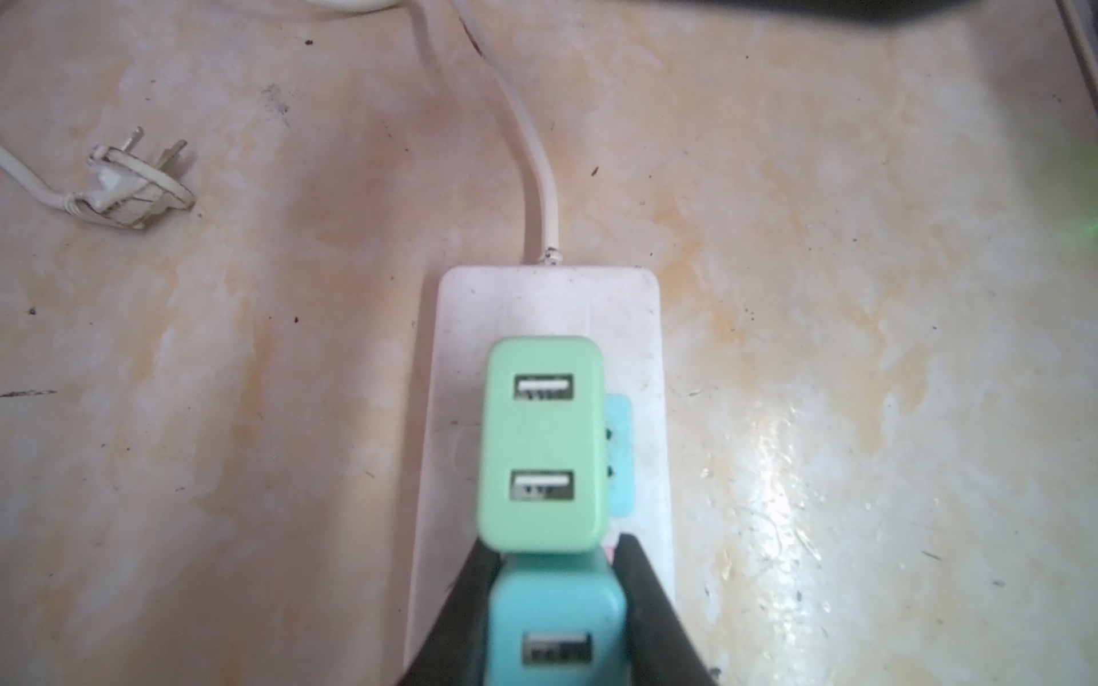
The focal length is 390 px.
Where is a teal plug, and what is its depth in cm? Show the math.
Position in the image: (555, 622)
Edges: (488, 616), (625, 616)
Size in pixels = 625 − 488 = 137 px
Physical size ≈ 2.6 cm
Depth = focal length × physical size ÷ size in pixels = 390 × 2.6 ÷ 137 = 7.4 cm
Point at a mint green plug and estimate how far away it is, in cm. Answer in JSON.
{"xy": [544, 446], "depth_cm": 8.1}
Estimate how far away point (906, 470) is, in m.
0.145
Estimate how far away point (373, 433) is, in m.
0.153
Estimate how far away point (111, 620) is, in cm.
13.9
